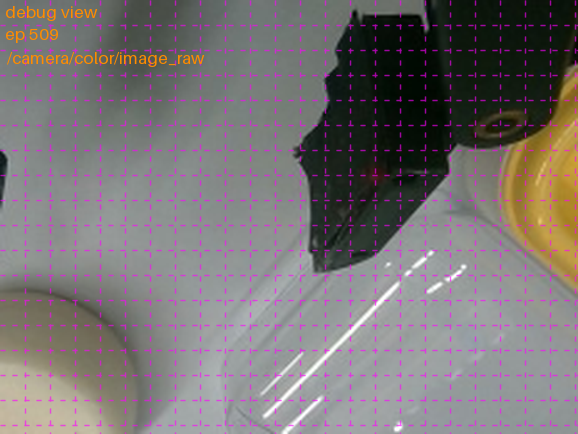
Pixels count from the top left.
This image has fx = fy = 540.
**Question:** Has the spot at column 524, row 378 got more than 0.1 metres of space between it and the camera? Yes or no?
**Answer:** Yes.

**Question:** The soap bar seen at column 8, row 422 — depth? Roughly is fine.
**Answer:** 0.12 metres.

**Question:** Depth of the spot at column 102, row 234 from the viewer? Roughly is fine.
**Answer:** Roughly 0.15 metres from the viewpoint.

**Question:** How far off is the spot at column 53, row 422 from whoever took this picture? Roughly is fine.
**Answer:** 0.12 metres from the camera.

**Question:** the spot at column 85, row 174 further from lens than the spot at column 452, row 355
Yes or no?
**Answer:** No.

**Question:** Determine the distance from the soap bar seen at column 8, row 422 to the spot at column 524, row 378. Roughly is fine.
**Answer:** Approximately 0.16 metres.

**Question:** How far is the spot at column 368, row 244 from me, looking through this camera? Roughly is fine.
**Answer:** It's 0.09 metres away.

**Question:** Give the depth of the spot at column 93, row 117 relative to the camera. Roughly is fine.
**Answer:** Estimated at 0.13 metres.

